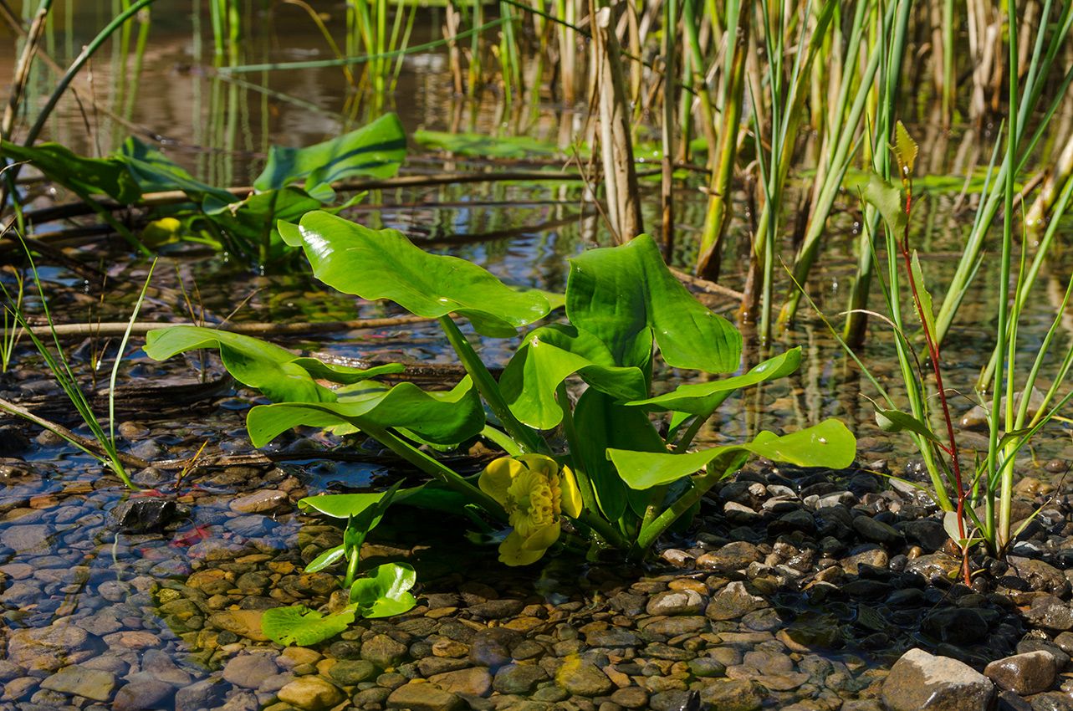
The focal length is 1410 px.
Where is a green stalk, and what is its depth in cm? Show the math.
Location: (490, 390)
Endpoints: (440, 316), (535, 452)
Size in the image = sqrt((535 - 440)**2 + (452 - 316)**2) = 166 px
Actual size ~ 11.5 cm
Depth = focal length * actual size / size in the image = 1410 * 11.5 / 166 = 97.7 cm
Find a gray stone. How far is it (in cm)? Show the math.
Location: (82, 683)
Endpoints: (42, 681), (114, 687)
Size in the image = sqrt((114 - 42)**2 + (687 - 681)**2) = 72 px
Actual size ~ 4.5 cm
Depth = focal length * actual size / size in the image = 1410 * 4.5 / 72 = 88.1 cm
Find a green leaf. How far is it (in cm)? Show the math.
Location: (410, 276)
Endpoints: (279, 228), (537, 319)
Size in the image = sqrt((537 - 279)**2 + (319 - 228)**2) = 274 px
Actual size ~ 18.3 cm
Depth = focal length * actual size / size in the image = 1410 * 18.3 / 274 = 94.2 cm
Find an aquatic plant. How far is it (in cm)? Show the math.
Location: (538, 390)
Endpoints: (151, 335), (849, 459)
Size in the image = sqrt((849 - 151)**2 + (459 - 335)**2) = 709 px
Actual size ~ 48.5 cm
Depth = focal length * actual size / size in the image = 1410 * 48.5 / 709 = 96.5 cm
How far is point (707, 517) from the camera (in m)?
1.10
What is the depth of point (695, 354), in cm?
98.1
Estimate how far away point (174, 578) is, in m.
0.97
